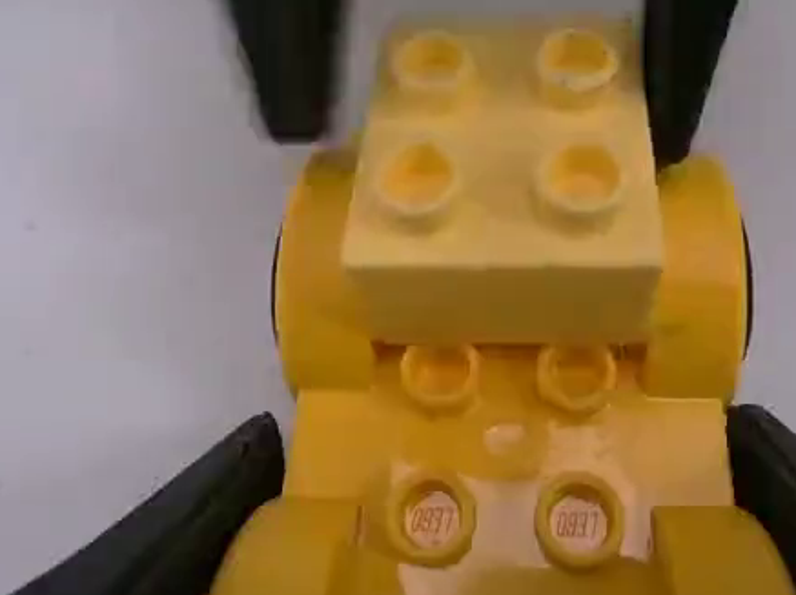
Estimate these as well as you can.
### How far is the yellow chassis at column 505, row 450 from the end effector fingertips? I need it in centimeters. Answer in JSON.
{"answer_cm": 1.2}

